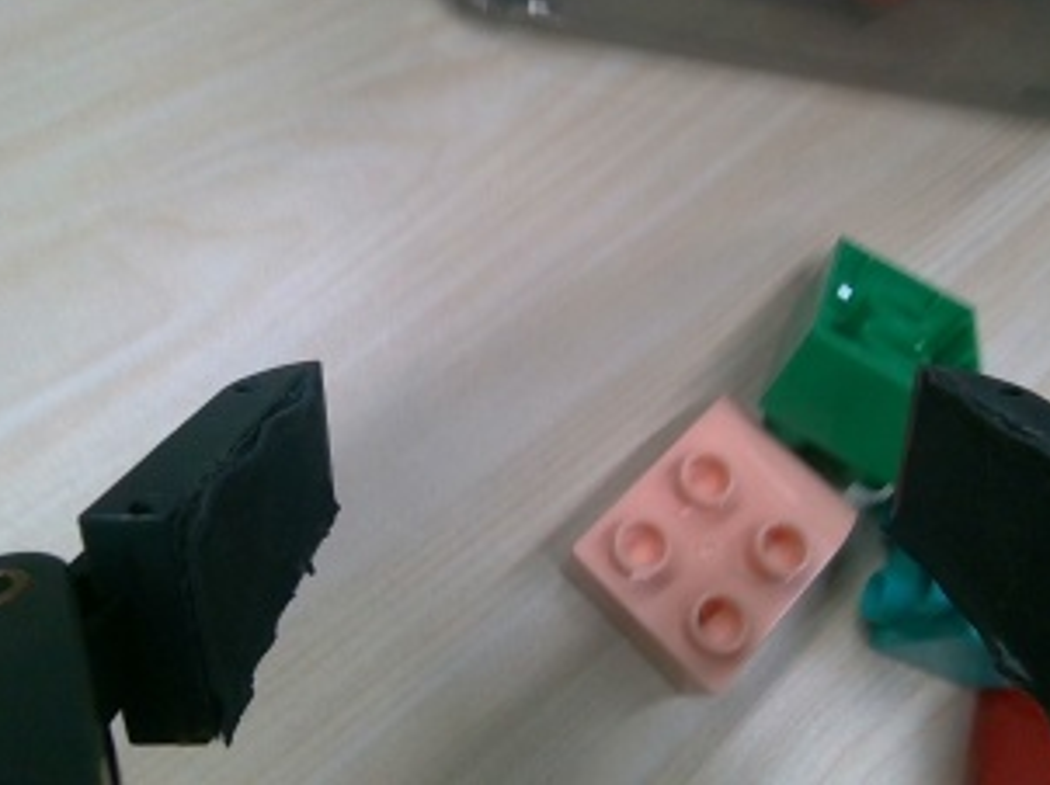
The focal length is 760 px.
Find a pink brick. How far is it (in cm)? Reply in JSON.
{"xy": [700, 557], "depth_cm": 12.3}
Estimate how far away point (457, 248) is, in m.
0.16
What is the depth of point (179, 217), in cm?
16.1
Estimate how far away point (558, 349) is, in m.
0.16
